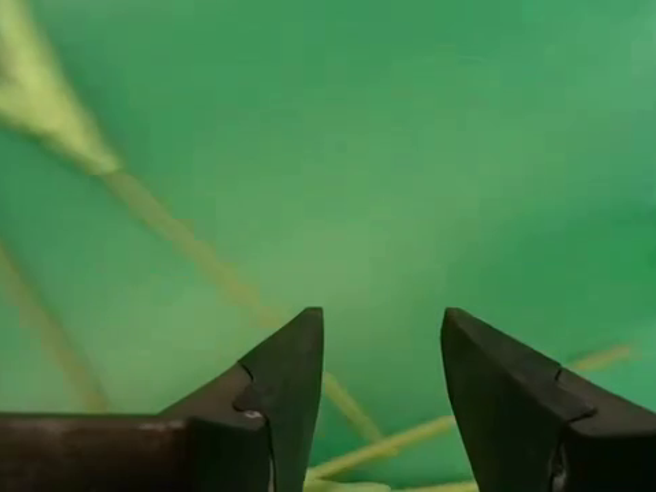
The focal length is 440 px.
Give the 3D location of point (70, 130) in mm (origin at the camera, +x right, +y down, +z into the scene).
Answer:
(-121, -54, 208)

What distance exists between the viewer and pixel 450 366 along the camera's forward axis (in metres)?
0.10

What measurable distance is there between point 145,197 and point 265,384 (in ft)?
0.54

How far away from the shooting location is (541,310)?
9.15 inches

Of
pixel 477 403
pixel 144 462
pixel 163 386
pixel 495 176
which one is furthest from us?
pixel 495 176

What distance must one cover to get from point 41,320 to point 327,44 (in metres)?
0.20

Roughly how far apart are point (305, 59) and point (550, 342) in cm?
20.1

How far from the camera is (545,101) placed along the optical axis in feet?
0.89

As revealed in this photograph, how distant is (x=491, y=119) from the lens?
0.26m

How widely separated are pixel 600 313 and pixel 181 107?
9.75 inches

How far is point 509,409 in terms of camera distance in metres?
0.07

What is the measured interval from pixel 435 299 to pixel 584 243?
99 millimetres

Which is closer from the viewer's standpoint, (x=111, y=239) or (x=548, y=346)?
(x=111, y=239)

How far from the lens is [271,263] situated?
21.1 centimetres

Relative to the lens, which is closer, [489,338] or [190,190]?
[489,338]

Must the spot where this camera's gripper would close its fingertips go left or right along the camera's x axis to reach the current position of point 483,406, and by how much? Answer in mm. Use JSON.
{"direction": "right", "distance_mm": 18}

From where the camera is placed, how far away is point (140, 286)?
19.7 centimetres

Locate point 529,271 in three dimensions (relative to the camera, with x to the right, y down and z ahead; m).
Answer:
(0.109, 0.014, 0.237)

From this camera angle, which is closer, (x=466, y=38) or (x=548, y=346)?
(x=548, y=346)

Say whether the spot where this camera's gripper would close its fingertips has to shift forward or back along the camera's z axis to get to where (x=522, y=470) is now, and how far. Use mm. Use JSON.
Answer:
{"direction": "back", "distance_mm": 40}

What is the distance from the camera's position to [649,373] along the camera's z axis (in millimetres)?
234

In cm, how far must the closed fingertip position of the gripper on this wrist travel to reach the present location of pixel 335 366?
10.1

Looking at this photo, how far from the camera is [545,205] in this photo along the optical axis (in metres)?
0.25

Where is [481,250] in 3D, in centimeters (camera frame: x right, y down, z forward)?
(8.2, 0.3, 23.5)

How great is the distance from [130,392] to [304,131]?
0.15m

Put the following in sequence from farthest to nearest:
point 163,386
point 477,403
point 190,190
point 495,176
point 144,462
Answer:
point 495,176 > point 190,190 > point 163,386 > point 477,403 > point 144,462

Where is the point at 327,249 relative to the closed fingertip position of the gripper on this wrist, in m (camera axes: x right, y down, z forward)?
(-0.011, -0.019, 0.109)
